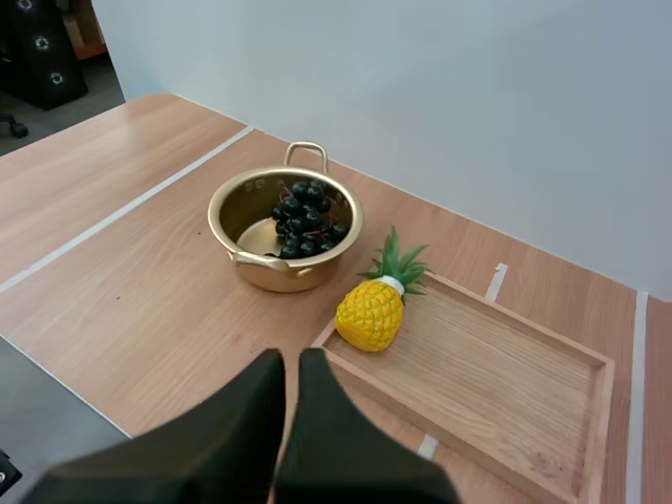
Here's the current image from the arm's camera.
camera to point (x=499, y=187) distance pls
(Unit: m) 0.520m
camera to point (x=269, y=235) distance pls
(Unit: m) 0.500m
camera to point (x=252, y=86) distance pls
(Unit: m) 0.630m
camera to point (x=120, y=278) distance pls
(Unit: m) 0.444m
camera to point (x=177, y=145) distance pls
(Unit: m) 0.628m
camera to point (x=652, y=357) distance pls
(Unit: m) 0.439m
